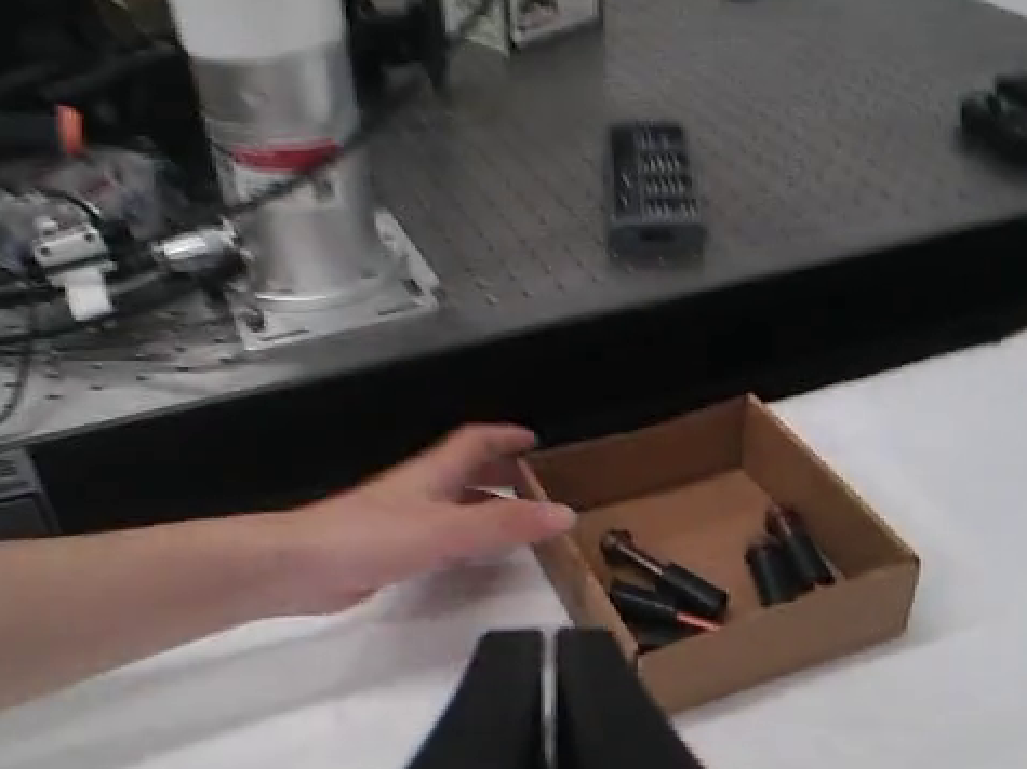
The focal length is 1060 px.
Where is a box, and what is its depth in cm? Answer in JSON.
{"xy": [690, 484], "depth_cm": 62.6}
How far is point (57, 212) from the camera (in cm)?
67.8
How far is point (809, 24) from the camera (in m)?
1.120
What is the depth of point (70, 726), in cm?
50.6
